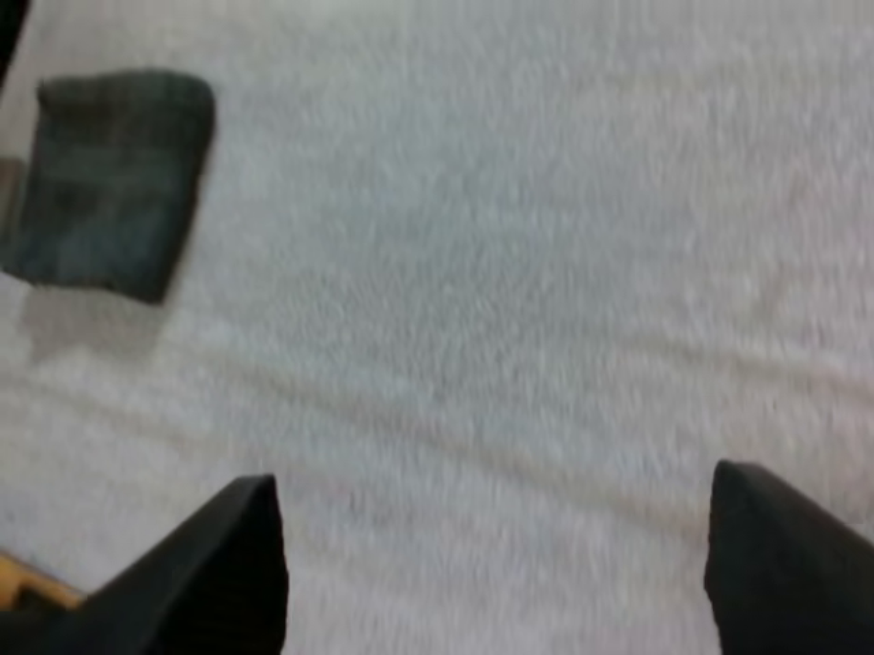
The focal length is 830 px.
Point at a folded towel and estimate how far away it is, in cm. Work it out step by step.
Pixel: (116, 176)
Endpoints: (81, 287), (134, 71)
Span in the image = sqrt((134 - 81)**2 + (287 - 71)**2) = 222 px
Actual span ~ 15.3 cm
Depth = focal length * actual span / span in the image = 830 * 15.3 / 222 = 57.2 cm
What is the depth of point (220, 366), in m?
0.495
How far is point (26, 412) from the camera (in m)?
0.571
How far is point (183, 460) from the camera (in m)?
0.491
